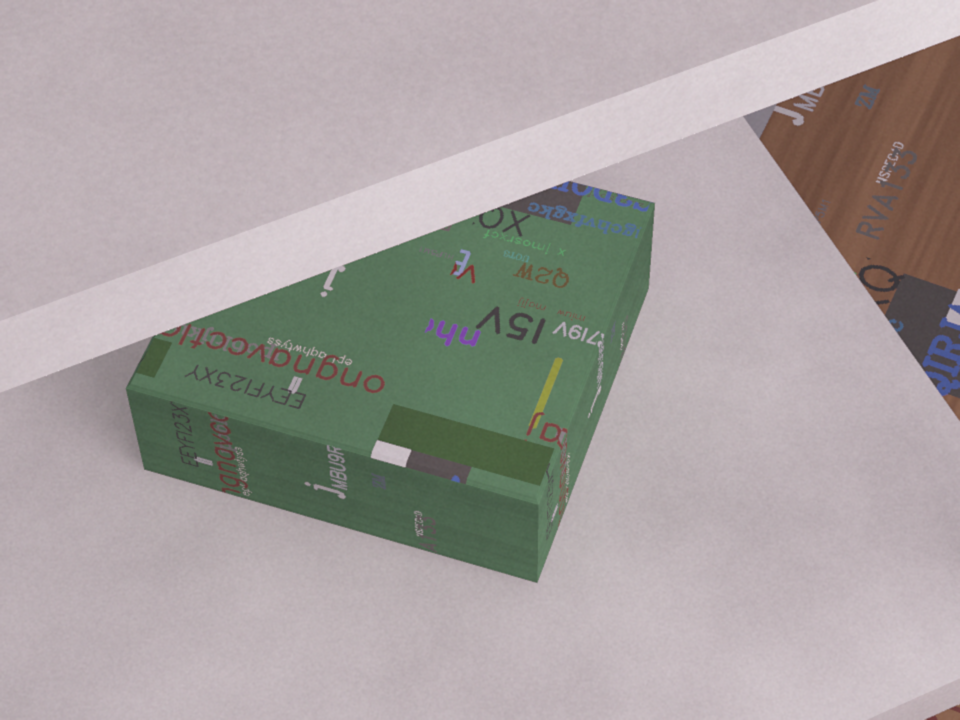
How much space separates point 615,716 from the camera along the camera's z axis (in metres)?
0.441

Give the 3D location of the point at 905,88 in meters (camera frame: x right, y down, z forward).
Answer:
(0.141, -0.090, 0.807)

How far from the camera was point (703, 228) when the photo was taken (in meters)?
0.507

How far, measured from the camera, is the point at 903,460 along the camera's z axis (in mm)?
473

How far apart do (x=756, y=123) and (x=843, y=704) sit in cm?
38.4

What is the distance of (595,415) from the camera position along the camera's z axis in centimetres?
47.2

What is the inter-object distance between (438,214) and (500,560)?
19.4cm

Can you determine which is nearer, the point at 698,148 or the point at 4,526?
the point at 4,526

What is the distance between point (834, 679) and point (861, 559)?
0.026 m

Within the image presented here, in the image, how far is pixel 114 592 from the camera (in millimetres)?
458

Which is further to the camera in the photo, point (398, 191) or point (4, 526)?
point (4, 526)

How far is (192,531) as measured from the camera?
465 mm

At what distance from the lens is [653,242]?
0.505 m

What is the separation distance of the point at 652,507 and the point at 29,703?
12.3 cm

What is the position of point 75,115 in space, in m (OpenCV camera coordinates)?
(-0.044, -0.027, 0.266)

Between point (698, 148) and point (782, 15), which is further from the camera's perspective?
point (698, 148)

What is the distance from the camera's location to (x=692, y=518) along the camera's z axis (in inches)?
18.34
